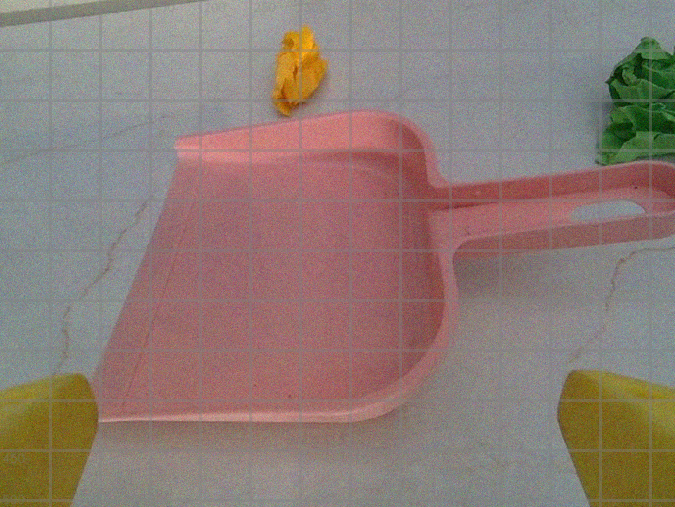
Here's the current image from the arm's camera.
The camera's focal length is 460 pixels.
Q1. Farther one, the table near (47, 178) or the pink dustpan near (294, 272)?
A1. The table

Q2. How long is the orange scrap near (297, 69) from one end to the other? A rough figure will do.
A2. 5 cm

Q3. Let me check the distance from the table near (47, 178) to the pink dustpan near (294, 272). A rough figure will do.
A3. 15 cm

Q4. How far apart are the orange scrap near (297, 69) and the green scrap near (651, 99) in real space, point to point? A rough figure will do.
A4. 18 cm

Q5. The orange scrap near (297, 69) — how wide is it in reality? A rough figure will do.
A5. 3 cm

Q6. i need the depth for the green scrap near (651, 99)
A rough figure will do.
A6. 21 cm

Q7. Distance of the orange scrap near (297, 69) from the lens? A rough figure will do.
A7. 26 cm

